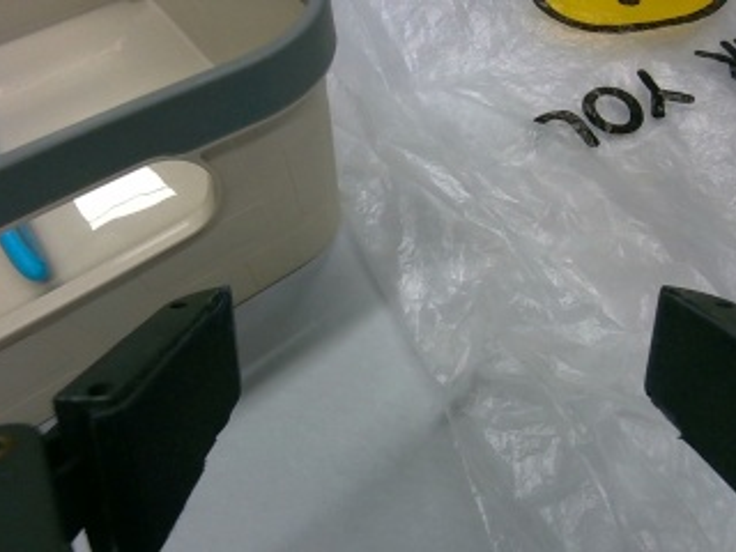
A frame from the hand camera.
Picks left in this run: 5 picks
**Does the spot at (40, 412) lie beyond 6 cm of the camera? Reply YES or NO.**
YES

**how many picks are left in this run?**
There are 5 picks left in this run.

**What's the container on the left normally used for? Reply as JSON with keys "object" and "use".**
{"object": "storage bin", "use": "holding and organizing small items"}

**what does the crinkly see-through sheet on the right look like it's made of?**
Thin clear plastic

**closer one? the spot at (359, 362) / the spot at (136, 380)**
the spot at (136, 380)

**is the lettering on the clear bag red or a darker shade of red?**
Neither, it's black

